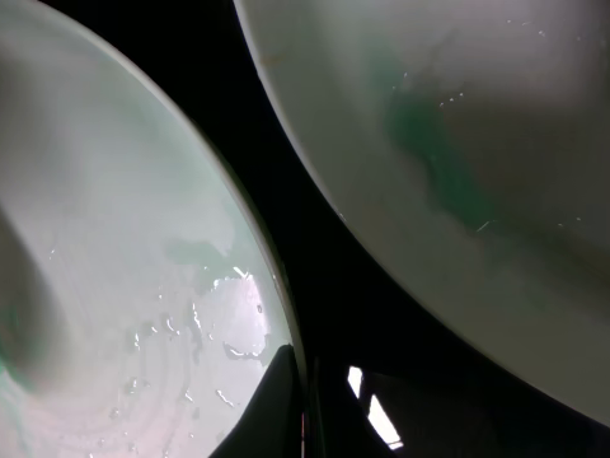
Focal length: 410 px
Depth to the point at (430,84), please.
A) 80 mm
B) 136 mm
A
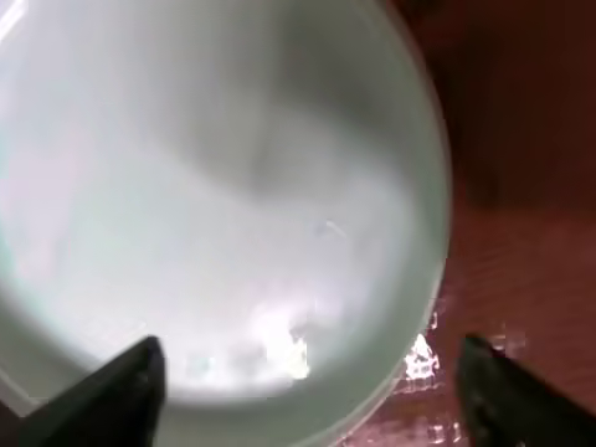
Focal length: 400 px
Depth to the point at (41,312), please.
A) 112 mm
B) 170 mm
B
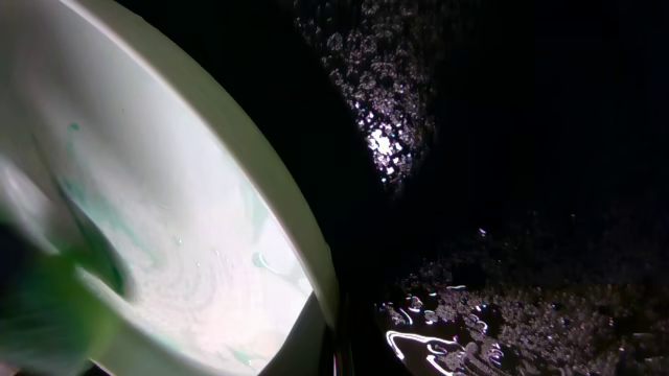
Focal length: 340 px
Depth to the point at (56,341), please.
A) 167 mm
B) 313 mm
A
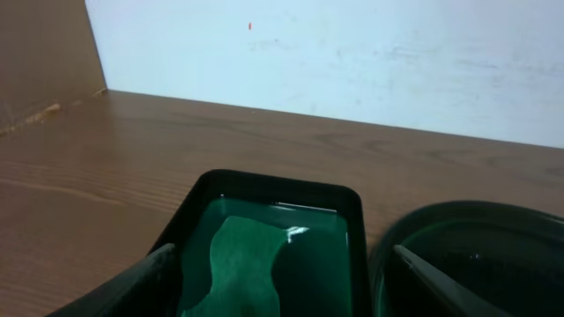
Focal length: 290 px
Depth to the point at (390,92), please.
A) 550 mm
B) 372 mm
A
